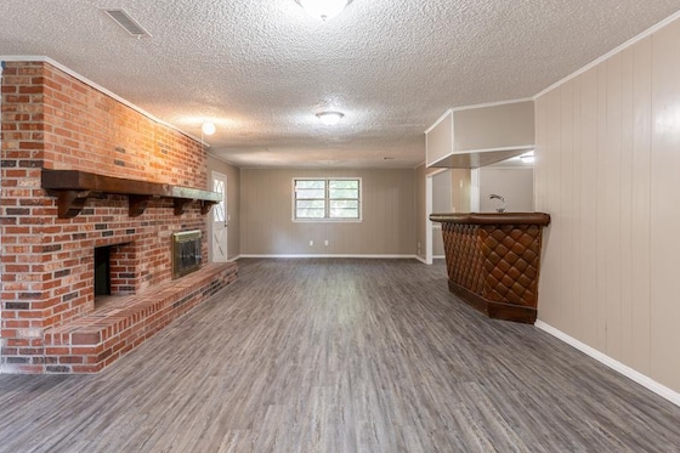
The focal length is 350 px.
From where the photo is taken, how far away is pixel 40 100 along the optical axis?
2.44 meters

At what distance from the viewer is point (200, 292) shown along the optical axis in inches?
170

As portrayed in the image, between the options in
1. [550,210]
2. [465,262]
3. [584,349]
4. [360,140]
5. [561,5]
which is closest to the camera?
[561,5]

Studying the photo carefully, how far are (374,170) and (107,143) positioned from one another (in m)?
6.53

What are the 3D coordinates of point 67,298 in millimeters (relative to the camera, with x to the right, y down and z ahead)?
(-2153, 562, 2674)

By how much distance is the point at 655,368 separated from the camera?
233 cm

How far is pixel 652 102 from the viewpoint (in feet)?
7.57

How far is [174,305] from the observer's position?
3615 millimetres

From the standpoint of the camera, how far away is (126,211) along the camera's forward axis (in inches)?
135

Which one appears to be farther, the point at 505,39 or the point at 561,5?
the point at 505,39

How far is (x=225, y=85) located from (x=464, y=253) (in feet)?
10.6

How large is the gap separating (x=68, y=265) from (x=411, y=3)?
3.07 metres

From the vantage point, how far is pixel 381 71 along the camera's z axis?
2851mm

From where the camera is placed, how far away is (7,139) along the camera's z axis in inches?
94.7

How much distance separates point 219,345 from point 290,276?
11.0ft

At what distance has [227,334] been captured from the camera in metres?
3.27

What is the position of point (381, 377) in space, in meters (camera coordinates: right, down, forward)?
(0.29, 1.05, 2.48)

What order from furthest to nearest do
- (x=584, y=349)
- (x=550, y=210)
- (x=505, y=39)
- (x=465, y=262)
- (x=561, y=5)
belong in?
(x=465, y=262), (x=550, y=210), (x=584, y=349), (x=505, y=39), (x=561, y=5)

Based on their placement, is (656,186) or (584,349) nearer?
(656,186)

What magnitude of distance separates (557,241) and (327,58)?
2653mm

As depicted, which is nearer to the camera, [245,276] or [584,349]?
[584,349]

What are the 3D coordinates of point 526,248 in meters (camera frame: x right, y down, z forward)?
(1.85, 0.21, 3.56)

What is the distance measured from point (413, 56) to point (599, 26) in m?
1.14
